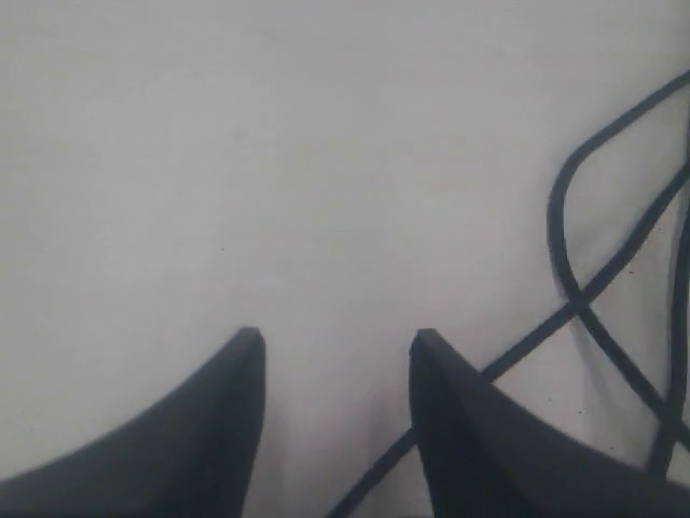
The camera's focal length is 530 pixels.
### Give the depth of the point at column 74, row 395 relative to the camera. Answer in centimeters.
24.0cm

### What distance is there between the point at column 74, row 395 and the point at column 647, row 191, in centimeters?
31.2cm

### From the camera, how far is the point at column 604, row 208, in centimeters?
29.4cm

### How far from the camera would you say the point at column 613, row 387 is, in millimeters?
255mm

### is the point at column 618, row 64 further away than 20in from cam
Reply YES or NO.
NO

